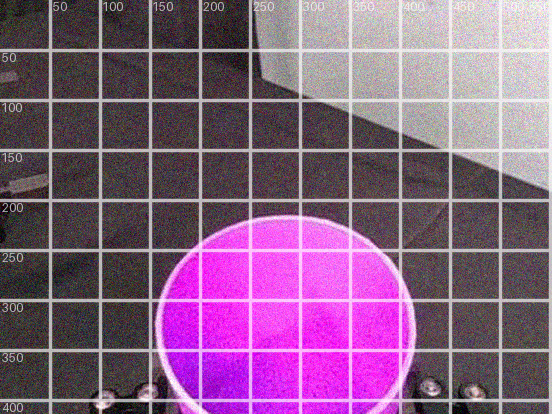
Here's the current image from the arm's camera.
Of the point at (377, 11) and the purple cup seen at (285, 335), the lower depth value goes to the purple cup seen at (285, 335).
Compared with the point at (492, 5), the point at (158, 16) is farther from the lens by 162 mm.
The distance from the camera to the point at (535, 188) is 412 mm.
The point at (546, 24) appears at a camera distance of 624 mm.
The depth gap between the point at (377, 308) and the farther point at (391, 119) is 673 mm.
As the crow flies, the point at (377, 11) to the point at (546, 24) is 215 mm.
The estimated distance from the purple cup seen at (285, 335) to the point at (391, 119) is 692 mm.
